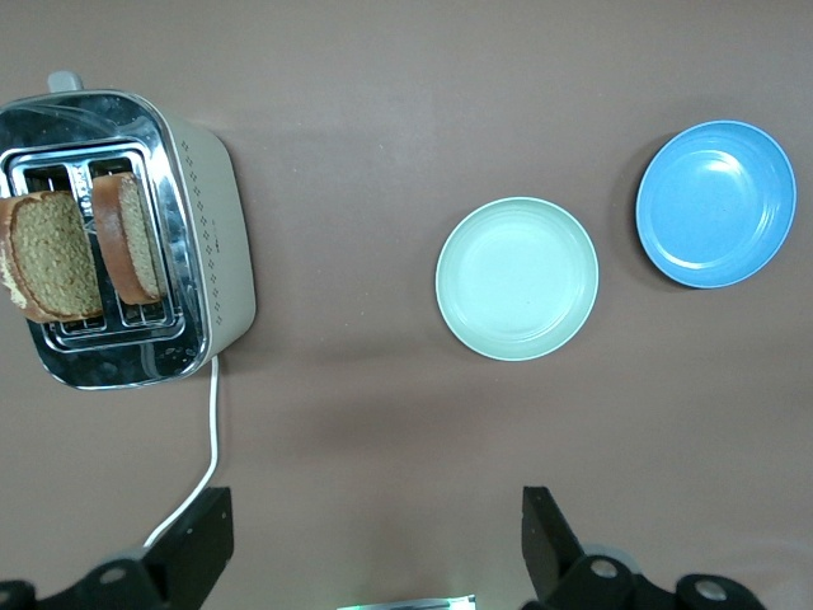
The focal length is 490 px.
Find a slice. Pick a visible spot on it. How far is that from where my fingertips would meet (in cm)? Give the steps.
Where the fingertips would meet: at (379, 496), depth: about 16.4 cm
Slice: at (46, 259), depth: about 38.7 cm
Ahead = object depth - fingertip depth = 38.7 - 16.4 = 22.3 cm
Right of the fingertips: about -27.9 cm
Down from the fingertips: about -10.2 cm
Straight-line distance = sqrt(ahead^2 + right^2 + down^2) = sqrt(22.3^2 + (-27.9)^2 + (-10.2)^2) = 37.1 cm
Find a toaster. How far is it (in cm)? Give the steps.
Pixel: (69, 136)
Opposite edges: (97, 91), (160, 381)
Size in pixels = sqrt((160 - 97)^2 + (381 - 91)^2) = 297 px
Physical size: about 24.4 cm
Depth = focal length * physical size / size in pixels = 490 * 24.4 / 297 = 40.3 cm
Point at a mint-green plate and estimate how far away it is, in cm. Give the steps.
Pixel: (517, 266)
Opposite edges: (517, 197), (517, 360)
Size in pixels = 360 - 197 = 163 px
Physical size: about 20.0 cm
Depth = focal length * physical size / size in pixels = 490 * 20.0 / 163 = 60.1 cm
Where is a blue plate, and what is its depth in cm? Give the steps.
Pixel: (715, 210)
Opposite edges: (655, 264), (777, 143)
Size in pixels = sqrt((777 - 655)^2 + (264 - 143)^2) = 172 px
Physical size: about 20.0 cm
Depth = focal length * physical size / size in pixels = 490 * 20.0 / 172 = 57.0 cm
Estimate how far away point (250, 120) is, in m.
0.57
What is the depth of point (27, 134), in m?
0.39
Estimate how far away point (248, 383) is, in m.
0.62
